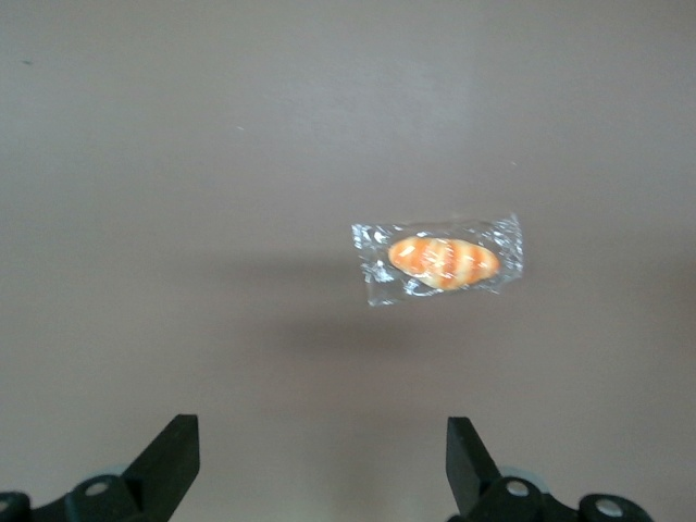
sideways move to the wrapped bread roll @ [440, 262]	12.0 cm right
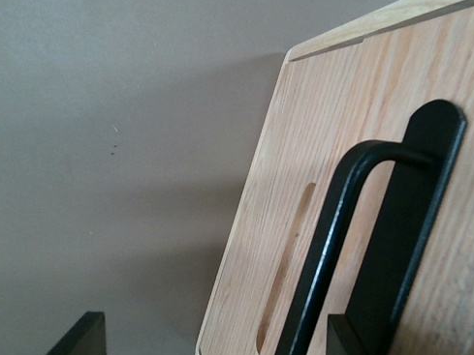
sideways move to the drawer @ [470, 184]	8.9 cm right
